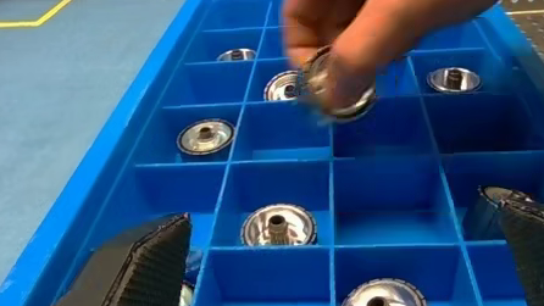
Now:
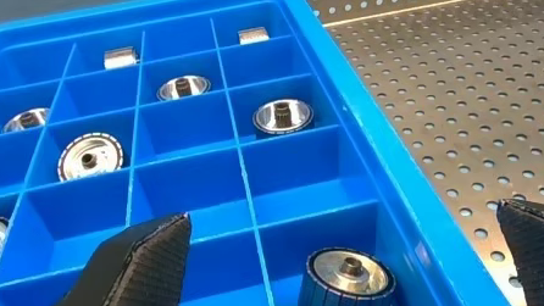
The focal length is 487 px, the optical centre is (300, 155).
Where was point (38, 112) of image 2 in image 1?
[244, 51]
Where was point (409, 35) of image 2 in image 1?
out of view
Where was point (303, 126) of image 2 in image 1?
[469, 91]
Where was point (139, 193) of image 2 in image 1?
hidden
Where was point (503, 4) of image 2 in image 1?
out of view
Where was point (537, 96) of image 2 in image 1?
out of view
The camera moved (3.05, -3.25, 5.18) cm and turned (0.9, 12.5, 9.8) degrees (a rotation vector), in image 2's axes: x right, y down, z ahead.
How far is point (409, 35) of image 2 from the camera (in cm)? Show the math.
Same point in image 1: out of view, so can't triangulate
Depth: about 47.0 cm
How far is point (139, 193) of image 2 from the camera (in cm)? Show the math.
Same point in image 1: hidden, so can't triangulate
Depth: about 23.5 cm
